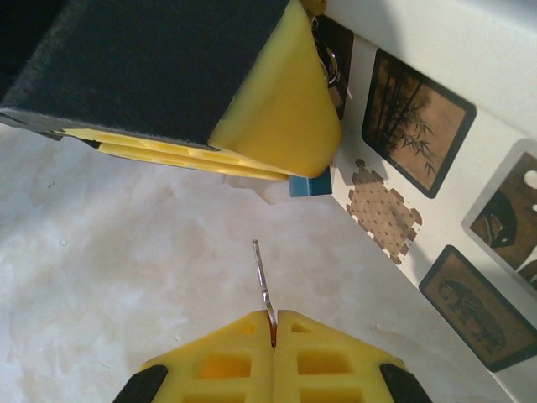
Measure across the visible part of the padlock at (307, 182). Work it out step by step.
Real size ≈ 1.3 cm
Edge pixels: (288, 184), (330, 180)
Size in pixels = sqrt((330 - 288)^2 + (184 - 180)^2) = 42 px
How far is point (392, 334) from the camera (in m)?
0.14
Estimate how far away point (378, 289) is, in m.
0.15
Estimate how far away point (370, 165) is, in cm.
9.7
